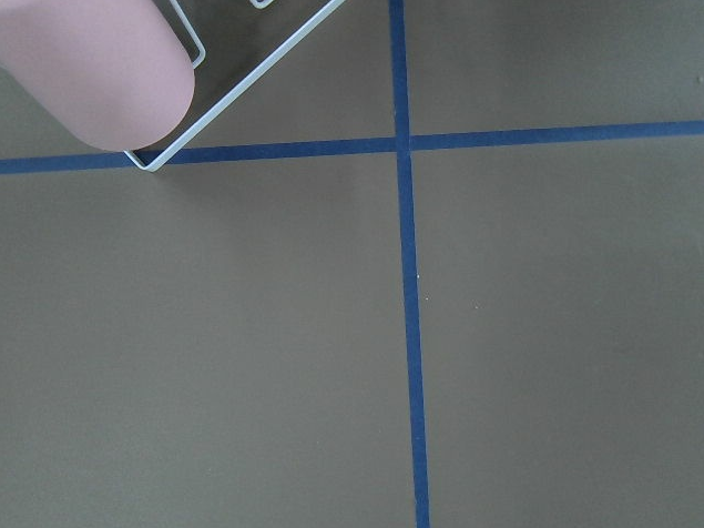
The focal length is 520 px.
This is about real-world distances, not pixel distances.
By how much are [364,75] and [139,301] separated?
215mm

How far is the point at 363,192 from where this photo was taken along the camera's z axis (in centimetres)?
35.0

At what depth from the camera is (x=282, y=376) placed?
357 millimetres

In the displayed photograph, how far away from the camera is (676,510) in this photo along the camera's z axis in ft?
1.209

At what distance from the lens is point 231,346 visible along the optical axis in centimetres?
35.4

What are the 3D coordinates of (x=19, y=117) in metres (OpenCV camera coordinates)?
(-0.221, -0.098, 0.342)

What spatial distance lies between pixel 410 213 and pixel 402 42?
113mm

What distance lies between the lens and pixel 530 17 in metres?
0.345

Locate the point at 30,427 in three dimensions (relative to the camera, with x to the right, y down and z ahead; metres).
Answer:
(-0.222, 0.113, 0.355)

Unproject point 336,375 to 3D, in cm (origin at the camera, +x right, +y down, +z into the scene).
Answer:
(-1.1, 7.7, 35.7)

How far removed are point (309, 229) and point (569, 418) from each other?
0.740 ft

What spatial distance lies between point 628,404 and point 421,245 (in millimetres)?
185

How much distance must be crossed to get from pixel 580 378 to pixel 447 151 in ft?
0.604

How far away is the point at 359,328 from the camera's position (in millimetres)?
356

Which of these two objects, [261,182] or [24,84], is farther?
[261,182]

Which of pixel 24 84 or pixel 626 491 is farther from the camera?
pixel 626 491

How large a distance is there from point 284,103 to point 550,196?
191 millimetres

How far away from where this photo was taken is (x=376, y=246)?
1.156 ft

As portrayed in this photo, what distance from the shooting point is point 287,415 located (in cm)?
35.8

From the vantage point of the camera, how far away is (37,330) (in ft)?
1.151
